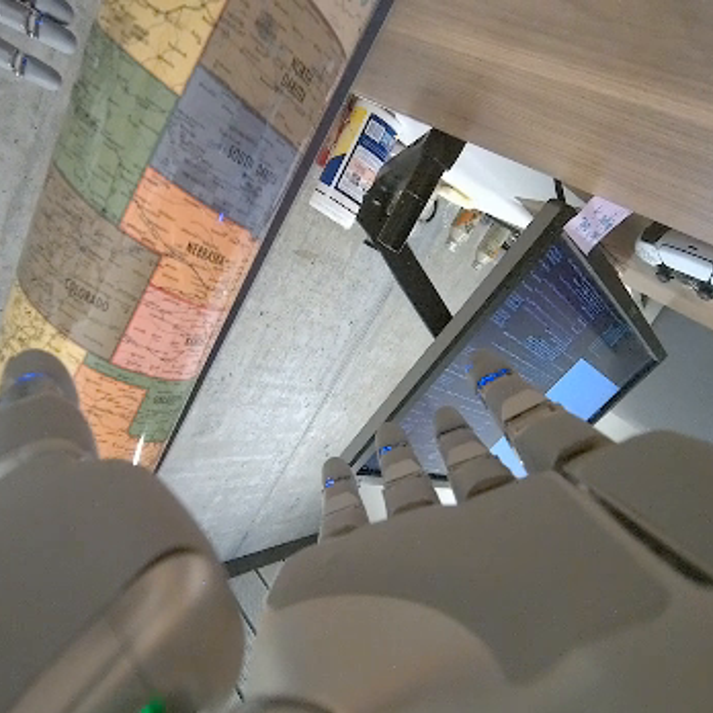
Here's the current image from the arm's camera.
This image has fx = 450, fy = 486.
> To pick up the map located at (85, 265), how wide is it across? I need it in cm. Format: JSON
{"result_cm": 6.5}
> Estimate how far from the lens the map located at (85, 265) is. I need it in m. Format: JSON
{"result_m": 0.220}
